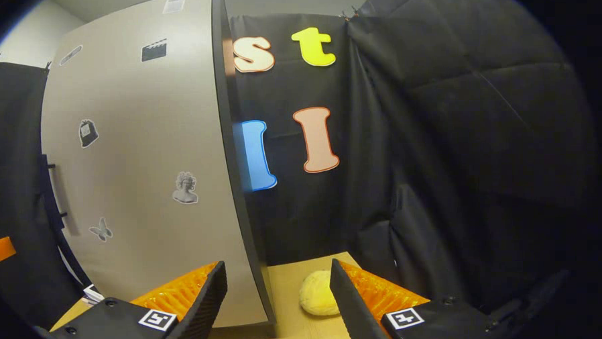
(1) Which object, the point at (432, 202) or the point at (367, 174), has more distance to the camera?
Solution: the point at (367, 174)
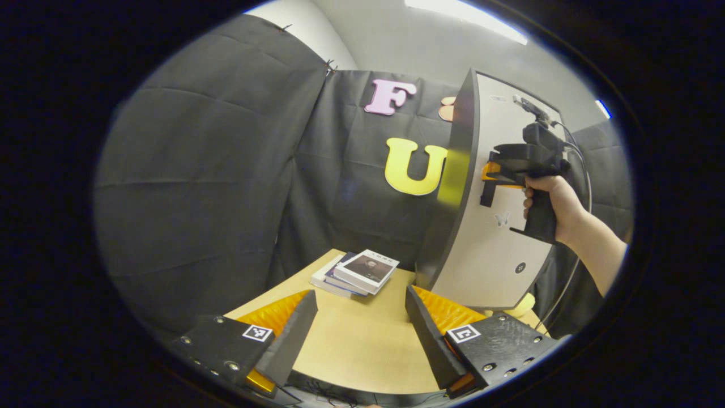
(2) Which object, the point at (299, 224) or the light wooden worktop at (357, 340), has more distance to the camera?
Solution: the point at (299, 224)
